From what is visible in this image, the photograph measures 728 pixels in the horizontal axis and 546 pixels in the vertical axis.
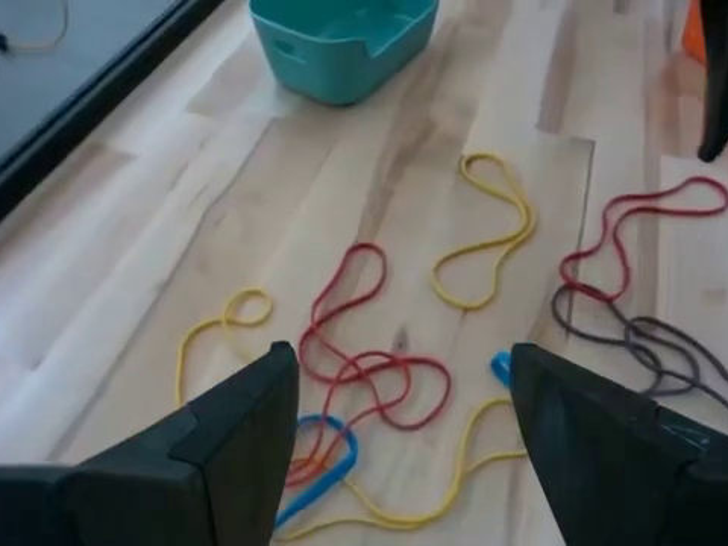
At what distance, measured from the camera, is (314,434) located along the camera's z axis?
0.236 meters

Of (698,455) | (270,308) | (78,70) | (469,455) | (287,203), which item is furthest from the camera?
(78,70)

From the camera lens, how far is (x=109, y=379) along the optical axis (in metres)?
0.255

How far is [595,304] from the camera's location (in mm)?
274

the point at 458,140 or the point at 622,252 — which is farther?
the point at 458,140

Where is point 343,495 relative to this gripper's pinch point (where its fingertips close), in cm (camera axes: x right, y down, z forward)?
(-1.9, 8.0, 11.1)

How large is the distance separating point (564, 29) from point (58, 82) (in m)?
2.109

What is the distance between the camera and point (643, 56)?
408 mm

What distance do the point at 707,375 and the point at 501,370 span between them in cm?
10.6

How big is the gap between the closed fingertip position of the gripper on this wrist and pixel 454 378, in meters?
0.150

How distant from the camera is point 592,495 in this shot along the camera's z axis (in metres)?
0.075

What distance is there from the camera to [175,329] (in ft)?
0.892

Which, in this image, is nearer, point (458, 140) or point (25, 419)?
point (25, 419)

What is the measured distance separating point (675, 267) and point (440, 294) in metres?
0.140

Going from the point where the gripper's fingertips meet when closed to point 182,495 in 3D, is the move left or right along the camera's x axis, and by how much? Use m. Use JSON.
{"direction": "left", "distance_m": 0.029}

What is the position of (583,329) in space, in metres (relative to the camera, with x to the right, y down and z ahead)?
(0.118, 0.031, 0.265)

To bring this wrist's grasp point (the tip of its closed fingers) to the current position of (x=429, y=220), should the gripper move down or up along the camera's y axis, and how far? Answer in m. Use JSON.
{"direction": "up", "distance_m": 0.053}

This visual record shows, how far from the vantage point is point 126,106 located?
0.390 m

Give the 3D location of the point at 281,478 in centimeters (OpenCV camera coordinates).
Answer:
(-1.5, 3.8, 9.1)

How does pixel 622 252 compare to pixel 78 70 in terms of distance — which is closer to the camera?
pixel 622 252

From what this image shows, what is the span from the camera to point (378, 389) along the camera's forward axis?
24.9 centimetres

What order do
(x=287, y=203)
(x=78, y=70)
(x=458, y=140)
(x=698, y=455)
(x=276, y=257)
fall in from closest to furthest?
(x=698, y=455) → (x=276, y=257) → (x=287, y=203) → (x=458, y=140) → (x=78, y=70)

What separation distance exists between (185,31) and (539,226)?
35.9 cm

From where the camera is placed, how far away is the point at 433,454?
0.752 feet

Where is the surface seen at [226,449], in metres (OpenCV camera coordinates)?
(-0.018, 0.023, 0.065)

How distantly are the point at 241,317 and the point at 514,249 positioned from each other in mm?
166

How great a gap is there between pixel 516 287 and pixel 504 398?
0.069 meters
